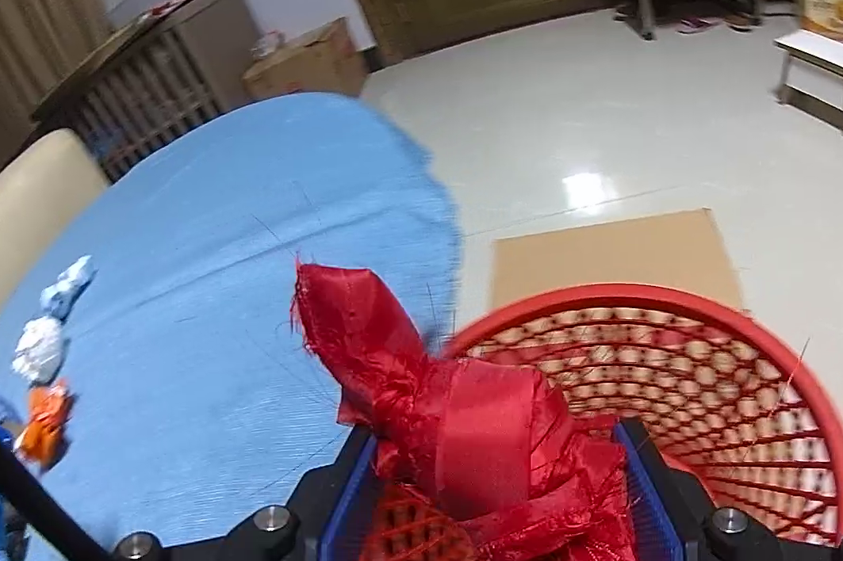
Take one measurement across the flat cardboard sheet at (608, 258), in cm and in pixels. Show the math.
Physical size ≈ 22.6 cm
Opposite edges: (494, 258), (728, 259)
Size in pixels = √((728 - 494)² + (259 - 258)²) = 234 px
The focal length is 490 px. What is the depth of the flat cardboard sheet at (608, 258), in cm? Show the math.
Depth = focal length · physical size / size in pixels = 490 · 22.6 / 234 = 47.3 cm
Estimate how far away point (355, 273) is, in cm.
10.0
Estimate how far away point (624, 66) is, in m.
1.678
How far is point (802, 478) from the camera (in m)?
0.192
